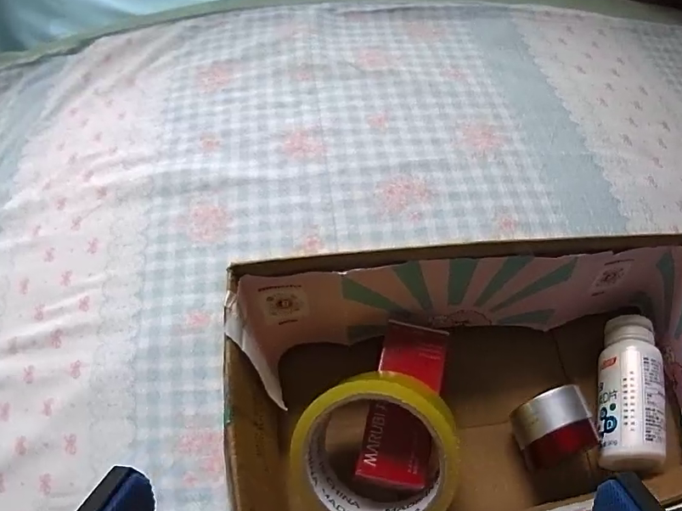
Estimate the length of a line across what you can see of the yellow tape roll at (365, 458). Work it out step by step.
Actual size ≈ 9.5 cm
Opposite edges: (289, 458), (460, 458)
Size in pixels = 460 − 289 = 171 px
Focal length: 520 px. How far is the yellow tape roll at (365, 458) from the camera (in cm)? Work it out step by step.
Distance = focal length × actual size / size in pixels = 520 × 9.5 / 171 = 28.9 cm
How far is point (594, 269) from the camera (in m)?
0.327
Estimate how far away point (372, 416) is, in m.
0.307
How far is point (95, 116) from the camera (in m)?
0.493
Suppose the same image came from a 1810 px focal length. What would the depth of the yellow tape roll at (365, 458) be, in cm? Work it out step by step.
Distance = focal length × actual size / size in pixels = 1810 × 9.5 / 171 = 100.6 cm
